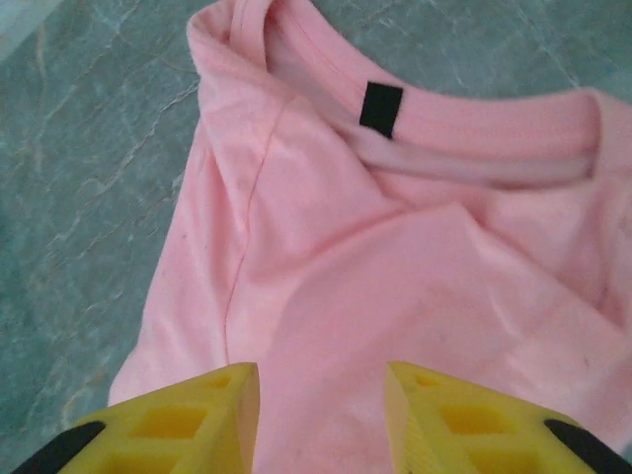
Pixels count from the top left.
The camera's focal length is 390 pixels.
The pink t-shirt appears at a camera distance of 16.2 cm.
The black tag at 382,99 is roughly 1.6 cm across.
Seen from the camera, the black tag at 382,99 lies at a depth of 16.9 cm.
